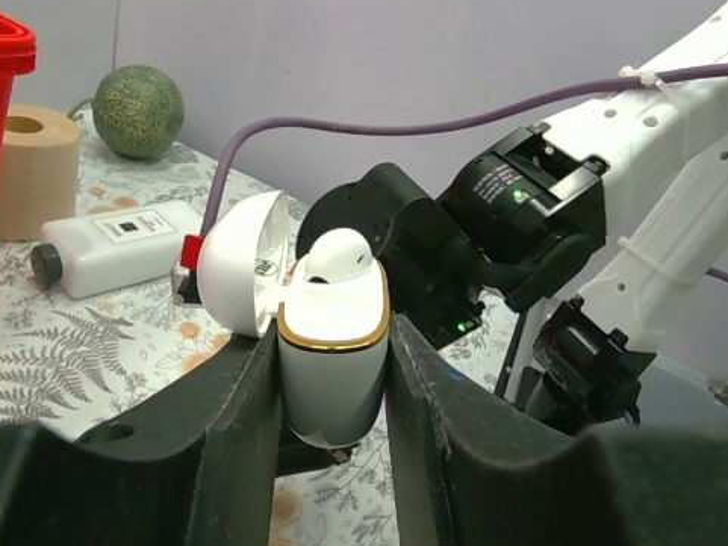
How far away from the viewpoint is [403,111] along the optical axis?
0.792 m

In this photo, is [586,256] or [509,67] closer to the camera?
[586,256]

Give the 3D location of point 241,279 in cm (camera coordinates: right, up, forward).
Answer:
(-2.3, -0.1, 10.9)

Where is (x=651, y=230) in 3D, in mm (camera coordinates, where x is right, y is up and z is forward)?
(222, 33, 465)

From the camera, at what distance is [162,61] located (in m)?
0.895

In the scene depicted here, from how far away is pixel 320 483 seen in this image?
0.458m

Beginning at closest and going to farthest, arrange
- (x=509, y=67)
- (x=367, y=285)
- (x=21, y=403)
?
(x=367, y=285)
(x=21, y=403)
(x=509, y=67)

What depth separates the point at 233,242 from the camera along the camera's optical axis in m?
0.111

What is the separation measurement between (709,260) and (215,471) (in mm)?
486

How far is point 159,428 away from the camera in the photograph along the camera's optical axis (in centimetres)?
7.6

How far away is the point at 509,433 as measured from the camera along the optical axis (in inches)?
3.03

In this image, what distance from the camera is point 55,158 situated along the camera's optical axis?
549 mm

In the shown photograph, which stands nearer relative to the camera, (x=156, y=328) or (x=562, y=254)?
(x=562, y=254)

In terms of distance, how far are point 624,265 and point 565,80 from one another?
0.322m

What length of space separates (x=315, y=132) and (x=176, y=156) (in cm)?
20.6

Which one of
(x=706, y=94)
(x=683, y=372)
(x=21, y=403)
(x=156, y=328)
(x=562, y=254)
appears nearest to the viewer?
(x=562, y=254)

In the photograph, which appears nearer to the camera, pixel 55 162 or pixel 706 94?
pixel 706 94

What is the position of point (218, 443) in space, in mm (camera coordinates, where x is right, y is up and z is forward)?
(-17, -20, 70)

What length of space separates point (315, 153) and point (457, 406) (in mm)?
803

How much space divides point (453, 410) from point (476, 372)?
0.571 metres

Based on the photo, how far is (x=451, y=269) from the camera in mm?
311

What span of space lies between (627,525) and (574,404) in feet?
1.722

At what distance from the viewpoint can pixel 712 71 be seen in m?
0.330
